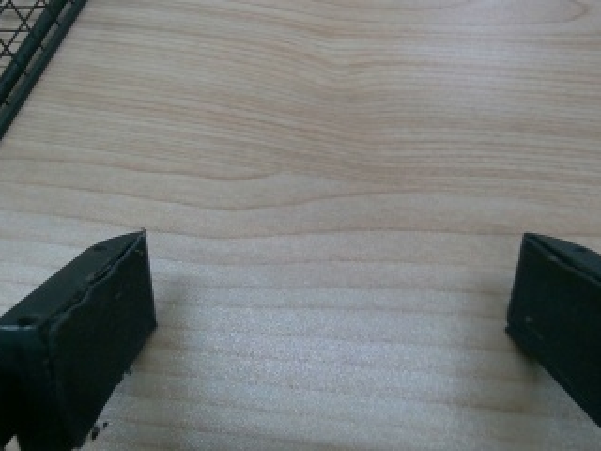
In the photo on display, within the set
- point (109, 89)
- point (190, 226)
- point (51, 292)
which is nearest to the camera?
point (51, 292)

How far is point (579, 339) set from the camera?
2.73 inches

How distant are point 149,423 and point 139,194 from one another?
0.06m

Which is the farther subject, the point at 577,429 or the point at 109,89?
the point at 109,89

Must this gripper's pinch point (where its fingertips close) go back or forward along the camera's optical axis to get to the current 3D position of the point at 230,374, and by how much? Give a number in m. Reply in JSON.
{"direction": "back", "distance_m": 0.020}

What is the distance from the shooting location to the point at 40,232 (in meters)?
0.11

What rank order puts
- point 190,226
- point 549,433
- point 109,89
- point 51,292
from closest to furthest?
point 51,292 → point 549,433 → point 190,226 → point 109,89

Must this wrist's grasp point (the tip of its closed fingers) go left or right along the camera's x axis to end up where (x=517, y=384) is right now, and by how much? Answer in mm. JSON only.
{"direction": "right", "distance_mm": 41}

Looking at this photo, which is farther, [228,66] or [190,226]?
[228,66]

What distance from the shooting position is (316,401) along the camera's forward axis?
0.296ft

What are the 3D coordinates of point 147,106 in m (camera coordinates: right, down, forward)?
(-0.049, -0.038, 0.130)

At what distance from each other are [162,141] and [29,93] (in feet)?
0.17

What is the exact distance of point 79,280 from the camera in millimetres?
65

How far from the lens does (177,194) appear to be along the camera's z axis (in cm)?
11.5

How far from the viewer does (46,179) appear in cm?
11.7

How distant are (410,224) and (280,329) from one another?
0.04 meters

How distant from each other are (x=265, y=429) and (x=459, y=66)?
126mm

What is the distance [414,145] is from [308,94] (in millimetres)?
38

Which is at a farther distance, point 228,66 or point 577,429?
point 228,66

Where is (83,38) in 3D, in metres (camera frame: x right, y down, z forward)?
(-0.078, -0.067, 0.145)

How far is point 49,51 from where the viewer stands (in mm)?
139

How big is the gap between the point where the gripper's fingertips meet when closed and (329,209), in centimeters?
1.1

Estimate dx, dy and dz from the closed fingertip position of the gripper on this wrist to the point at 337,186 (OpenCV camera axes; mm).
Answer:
(3, -17, 3)

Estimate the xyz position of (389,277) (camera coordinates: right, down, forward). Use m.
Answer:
(0.023, 0.013, 0.104)

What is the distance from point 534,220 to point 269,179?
7.4 centimetres

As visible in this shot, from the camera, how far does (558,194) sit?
115 millimetres

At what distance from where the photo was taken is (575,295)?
69 millimetres
